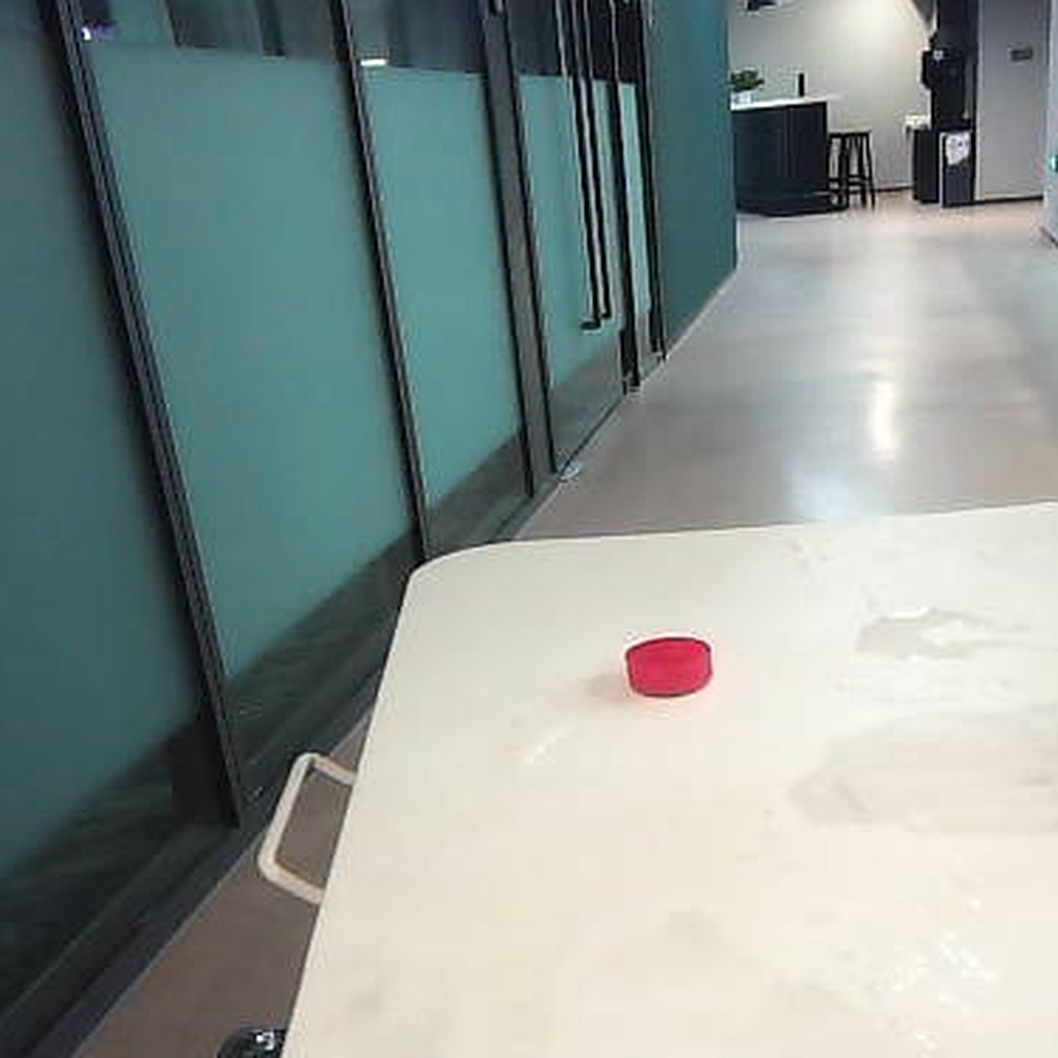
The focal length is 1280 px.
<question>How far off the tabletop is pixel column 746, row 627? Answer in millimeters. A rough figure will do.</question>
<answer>It's 0 mm up.</answer>
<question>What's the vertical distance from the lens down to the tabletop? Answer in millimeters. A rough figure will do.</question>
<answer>The camera is at 197 mm.</answer>
